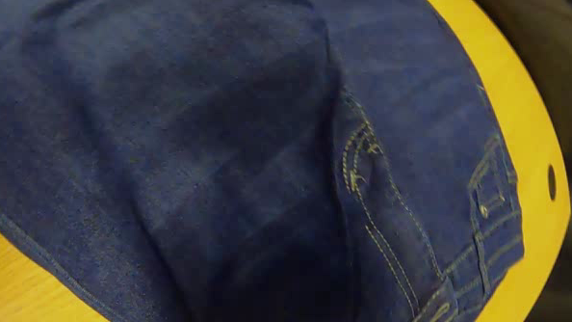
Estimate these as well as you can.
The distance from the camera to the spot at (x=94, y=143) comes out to 0.105 metres.
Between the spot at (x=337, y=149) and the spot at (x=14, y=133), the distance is 0.142 metres.
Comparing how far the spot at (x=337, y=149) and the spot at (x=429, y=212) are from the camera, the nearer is the spot at (x=337, y=149).
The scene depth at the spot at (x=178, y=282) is 0.109 metres.
